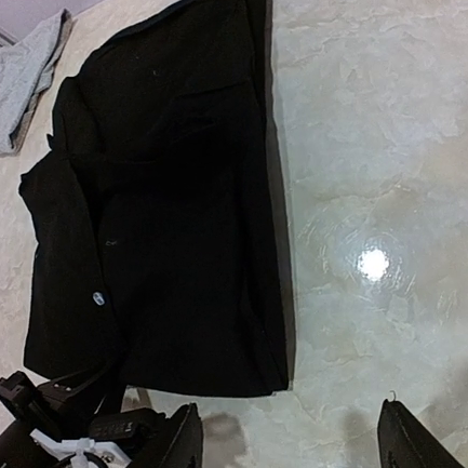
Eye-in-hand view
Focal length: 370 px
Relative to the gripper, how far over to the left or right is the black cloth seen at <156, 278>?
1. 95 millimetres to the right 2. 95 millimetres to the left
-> 2
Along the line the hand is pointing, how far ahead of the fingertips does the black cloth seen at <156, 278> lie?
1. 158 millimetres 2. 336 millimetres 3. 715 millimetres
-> 1
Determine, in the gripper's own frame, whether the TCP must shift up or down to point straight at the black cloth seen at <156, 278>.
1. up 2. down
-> 2
